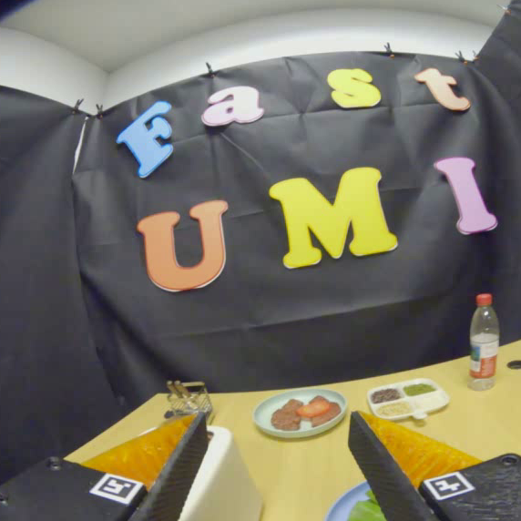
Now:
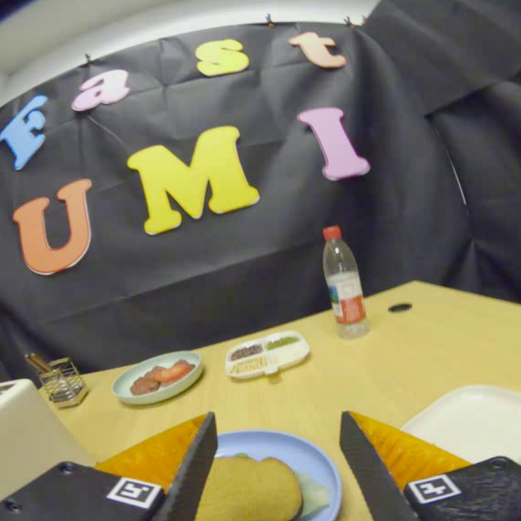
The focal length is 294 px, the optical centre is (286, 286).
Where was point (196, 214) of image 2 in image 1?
[336, 254]
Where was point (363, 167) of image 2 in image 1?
[492, 223]
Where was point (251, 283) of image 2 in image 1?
[383, 326]
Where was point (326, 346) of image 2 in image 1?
[460, 396]
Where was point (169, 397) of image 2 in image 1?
[317, 434]
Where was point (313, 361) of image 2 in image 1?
[450, 409]
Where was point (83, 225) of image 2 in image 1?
[217, 248]
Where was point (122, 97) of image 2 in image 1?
[257, 118]
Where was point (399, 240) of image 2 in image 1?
[514, 297]
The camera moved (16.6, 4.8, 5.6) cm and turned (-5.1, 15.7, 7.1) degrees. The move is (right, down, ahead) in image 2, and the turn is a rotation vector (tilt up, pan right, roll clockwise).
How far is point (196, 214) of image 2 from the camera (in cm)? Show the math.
Same point in image 1: (336, 254)
Lens distortion: too large to triangulate
Estimated depth ≈ 81.6 cm
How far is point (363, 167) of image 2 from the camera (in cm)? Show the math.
Same point in image 1: (492, 223)
Lens distortion: too large to triangulate
Estimated depth ≈ 87.6 cm
